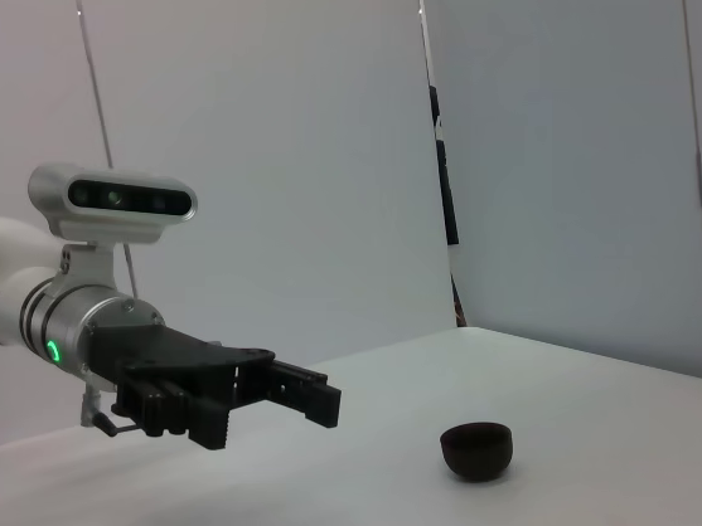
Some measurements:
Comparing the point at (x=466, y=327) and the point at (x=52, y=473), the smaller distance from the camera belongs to the point at (x=52, y=473).
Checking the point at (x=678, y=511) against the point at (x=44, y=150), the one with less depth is the point at (x=678, y=511).
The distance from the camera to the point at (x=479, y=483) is 53.1cm.
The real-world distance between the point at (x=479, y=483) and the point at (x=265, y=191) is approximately 47.4cm.
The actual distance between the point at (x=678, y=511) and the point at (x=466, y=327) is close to 56.5cm.
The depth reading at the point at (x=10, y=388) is 79.2cm.
